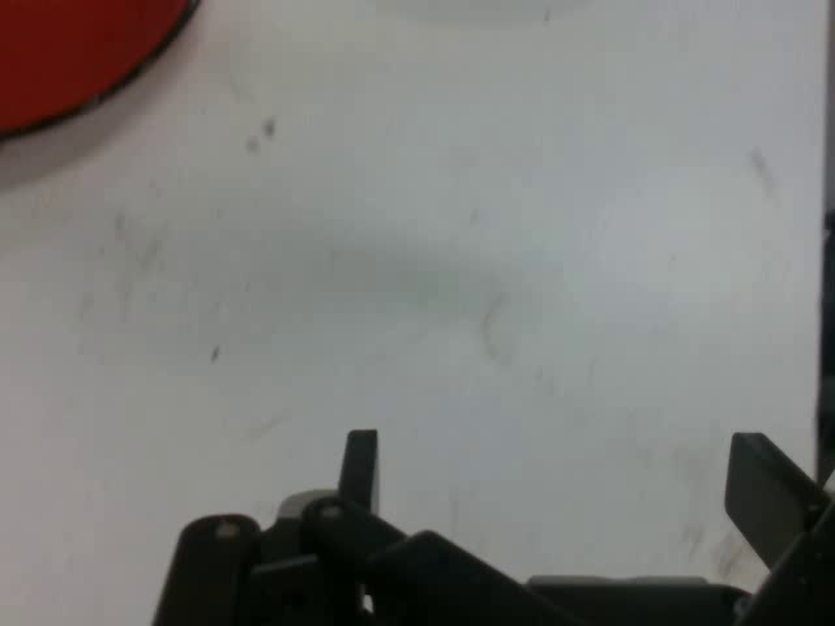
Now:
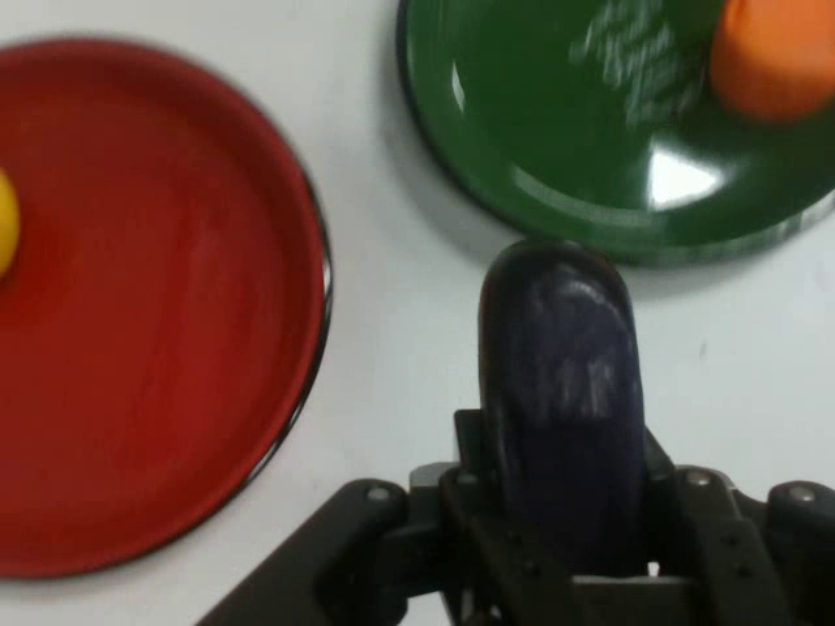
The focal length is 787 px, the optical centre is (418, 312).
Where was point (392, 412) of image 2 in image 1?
[260, 47]
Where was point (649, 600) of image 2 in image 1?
on the gripper
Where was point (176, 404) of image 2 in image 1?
[63, 22]
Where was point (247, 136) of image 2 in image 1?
out of view
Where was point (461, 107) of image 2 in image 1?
out of view
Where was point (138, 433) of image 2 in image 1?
[27, 43]
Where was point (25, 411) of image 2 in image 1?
out of view
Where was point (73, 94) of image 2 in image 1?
out of view
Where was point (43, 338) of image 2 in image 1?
out of view
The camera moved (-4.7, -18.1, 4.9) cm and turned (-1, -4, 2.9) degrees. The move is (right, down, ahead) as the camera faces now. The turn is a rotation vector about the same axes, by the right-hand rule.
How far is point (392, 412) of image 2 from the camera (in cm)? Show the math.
In image 1: (260, 47)
Lens distortion: small
Without the rotation = (260, 47) rotated by (1, 4, -2.9) degrees = (302, 42)
Disparity in y = 42 − 412 = -370 px
Pixels from centre = 42 − 312 = -270 px
Depth = (focal length × move down − pixels from centre × move ahead) ÷ disparity = (787 × (-18.1) − (-270) × 4.9) ÷ (-370) = (-14244.7 − (-1323)) ÷ (-370) = -12921.7 ÷ (-370) = 34.9 cm
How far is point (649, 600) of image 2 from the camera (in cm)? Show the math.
In image 1: it moves with the camera, so can't triangulate
Depth ≈ 10.7 cm
